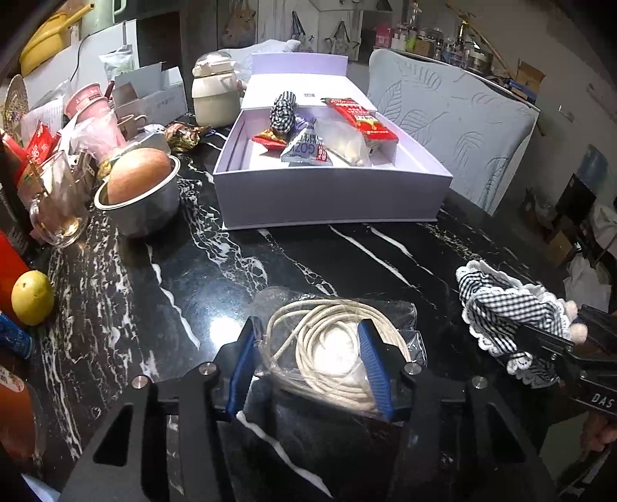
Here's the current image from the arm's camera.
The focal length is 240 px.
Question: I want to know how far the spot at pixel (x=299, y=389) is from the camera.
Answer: Close to 116 mm.

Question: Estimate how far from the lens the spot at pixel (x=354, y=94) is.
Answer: Close to 359 mm.

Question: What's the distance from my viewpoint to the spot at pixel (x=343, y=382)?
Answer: That's 113 mm.

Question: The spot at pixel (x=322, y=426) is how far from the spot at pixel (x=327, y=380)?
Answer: It comes to 32 mm.

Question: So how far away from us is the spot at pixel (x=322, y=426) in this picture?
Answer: Depth: 111 mm.

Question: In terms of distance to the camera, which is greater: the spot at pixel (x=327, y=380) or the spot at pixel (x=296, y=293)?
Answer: That would be the spot at pixel (x=296, y=293).

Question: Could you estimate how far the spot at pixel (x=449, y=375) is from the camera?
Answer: 129 mm from the camera.

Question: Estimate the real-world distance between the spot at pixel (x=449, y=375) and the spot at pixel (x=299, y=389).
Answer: About 104 mm apart.

